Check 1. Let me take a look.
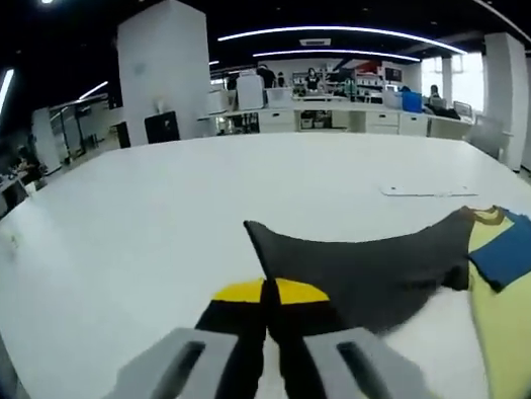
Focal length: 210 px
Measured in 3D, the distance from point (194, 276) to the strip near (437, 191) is 1.7 feet.
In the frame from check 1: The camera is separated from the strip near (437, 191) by 1.3 feet.
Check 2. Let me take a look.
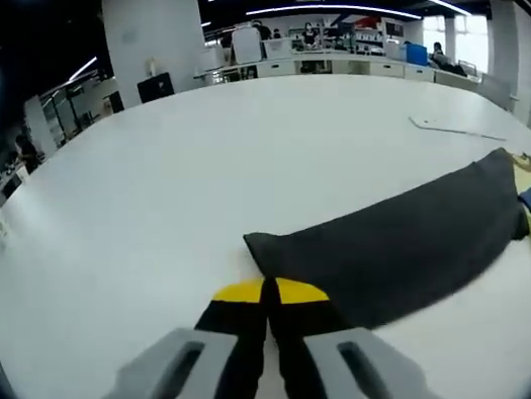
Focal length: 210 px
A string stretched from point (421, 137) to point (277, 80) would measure 2.1 feet.
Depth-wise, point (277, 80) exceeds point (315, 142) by 1.4 feet.
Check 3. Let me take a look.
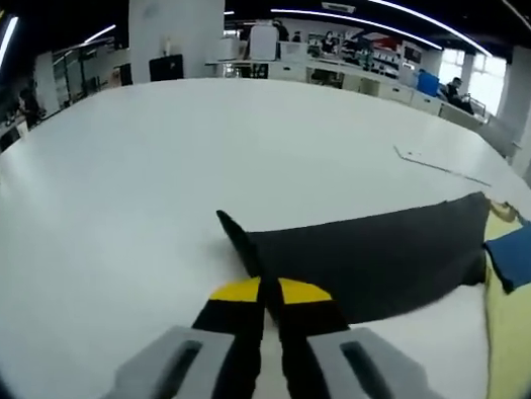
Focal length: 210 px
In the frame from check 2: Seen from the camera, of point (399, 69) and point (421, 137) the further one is point (399, 69).
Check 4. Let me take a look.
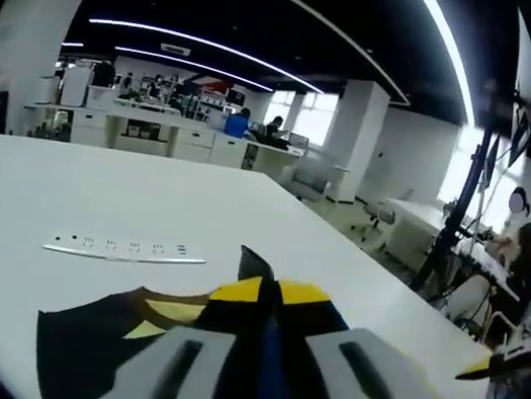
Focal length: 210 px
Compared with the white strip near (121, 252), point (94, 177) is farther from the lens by 0.5 feet.
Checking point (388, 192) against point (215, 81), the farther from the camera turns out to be point (215, 81).
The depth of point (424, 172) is 11.2 feet.
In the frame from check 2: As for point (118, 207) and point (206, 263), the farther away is point (118, 207).
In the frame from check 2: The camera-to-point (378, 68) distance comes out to 5.4 feet.
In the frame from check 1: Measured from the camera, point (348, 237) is 1.1 feet away.
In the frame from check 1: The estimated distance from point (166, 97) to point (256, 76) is 3.8 feet.
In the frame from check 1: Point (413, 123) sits 6.1 feet from the camera.
